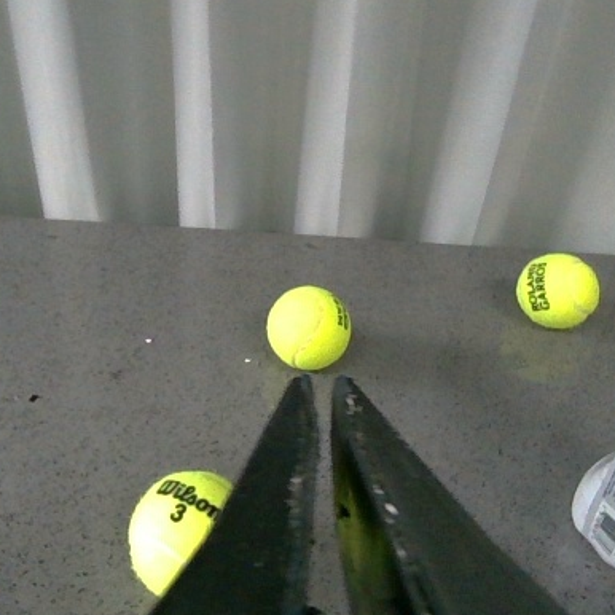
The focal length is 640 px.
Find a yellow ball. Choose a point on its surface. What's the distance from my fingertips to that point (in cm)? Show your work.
Where the fingertips would meet: at (311, 401), depth ≈ 10.2 cm
Yellow ball: at (308, 321), depth ≈ 49.3 cm
Forward = object depth − fingertip depth = 49.3 − 10.2 = 39.1 cm
Right of the fingertips ≈ 3.2 cm
Down from the fingertips ≈ 2.0 cm
Distance = √(forward² + right² + down²) = √(39.1² + 3.2² + 2.0²) = 39.3 cm
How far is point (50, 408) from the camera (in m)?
0.475
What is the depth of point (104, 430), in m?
0.459
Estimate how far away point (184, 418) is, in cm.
47.3
